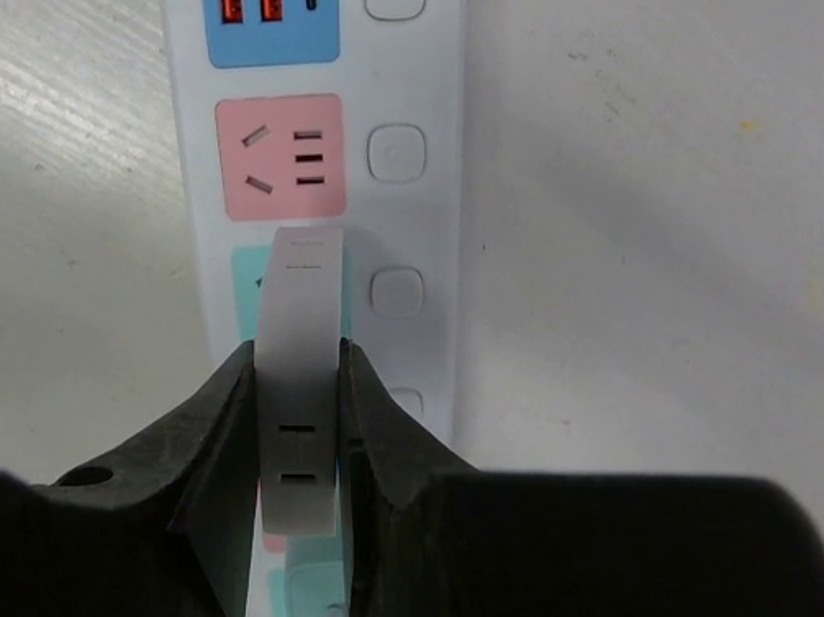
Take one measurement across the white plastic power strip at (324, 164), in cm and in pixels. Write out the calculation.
True span ≈ 7.9 cm
Endpoints: (184, 164), (459, 164)
Apparent span = 459 - 184 = 275 px
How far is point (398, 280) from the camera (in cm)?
19.8
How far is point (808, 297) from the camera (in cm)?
22.5
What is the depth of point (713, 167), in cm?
20.7
